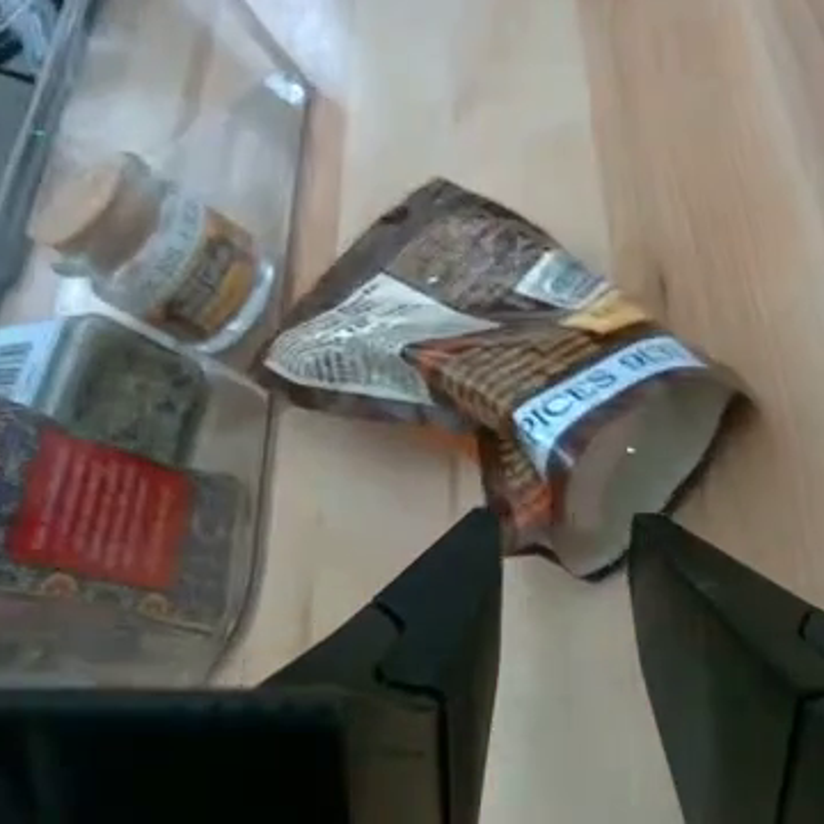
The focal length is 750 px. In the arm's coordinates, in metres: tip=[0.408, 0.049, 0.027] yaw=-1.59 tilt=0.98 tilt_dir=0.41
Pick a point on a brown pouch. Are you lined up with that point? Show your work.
Brown pouch: pixel (461, 333)
Going straight down, the gripper lands at: (658, 597)
Gap right in the image ≈ -0.024 m
Gap up in the image ≈ 0.049 m
Image right, in the arm's axes = (cos(yaw), sin(yaw)) = (cos(-1.59), sin(-1.59)) = (-0.019, -1.000)
Image up, in the arm's axes = (-sin(yaw), cos(yaw)) = (1.000, -0.019)
Move = gap right × image right + gap up × image up = -0.024 × (-0.019, -1.000) + 0.049 × (1.000, -0.019) = (0.049, 0.023) m
Goal = tip + move = (0.408, 0.049) + (0.049, 0.023) = (0.457, 0.072) m
Distance to move = √(0.049² + 0.023²) = 0.054 m
Lined up (within 0.02 m)? 0.054 ≥ 0.02, so no
